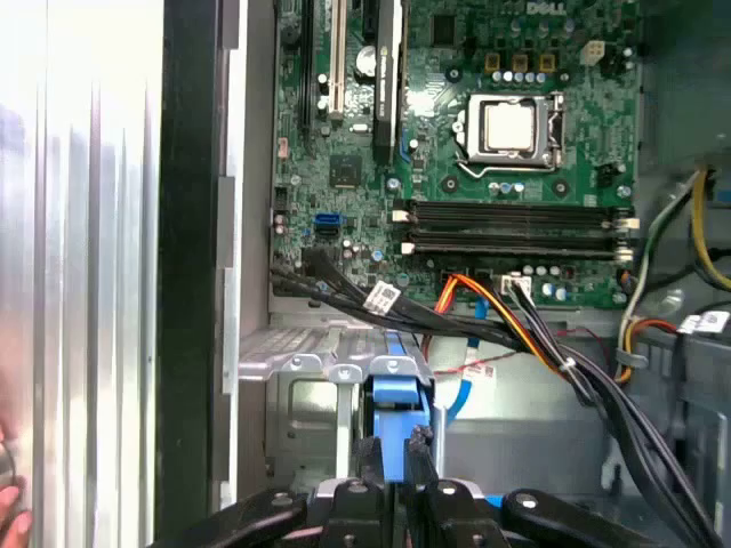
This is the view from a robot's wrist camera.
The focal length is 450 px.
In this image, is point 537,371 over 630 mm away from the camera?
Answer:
Nope.
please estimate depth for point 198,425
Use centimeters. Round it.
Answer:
16 cm.
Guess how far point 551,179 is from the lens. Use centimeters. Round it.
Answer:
31 cm.
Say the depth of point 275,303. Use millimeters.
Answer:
311 mm.
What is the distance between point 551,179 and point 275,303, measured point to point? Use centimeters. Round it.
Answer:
21 cm.
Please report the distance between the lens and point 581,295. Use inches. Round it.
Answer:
12 in.
